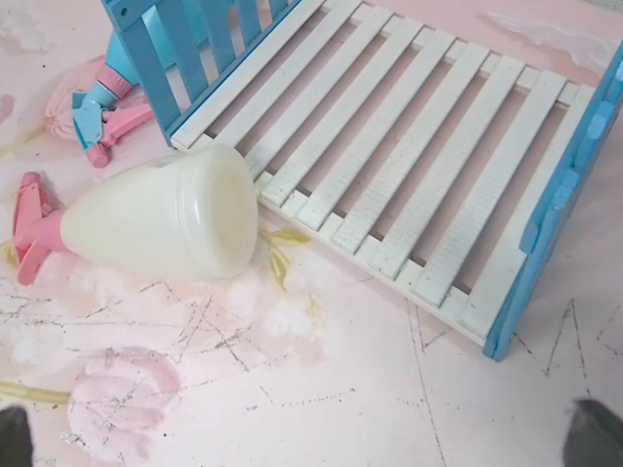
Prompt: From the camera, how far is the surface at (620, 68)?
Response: 24.9cm.

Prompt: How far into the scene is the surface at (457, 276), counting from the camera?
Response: 38.0cm.

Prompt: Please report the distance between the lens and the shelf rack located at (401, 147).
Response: 42.2cm.

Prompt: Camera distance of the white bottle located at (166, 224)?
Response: 34.7cm.

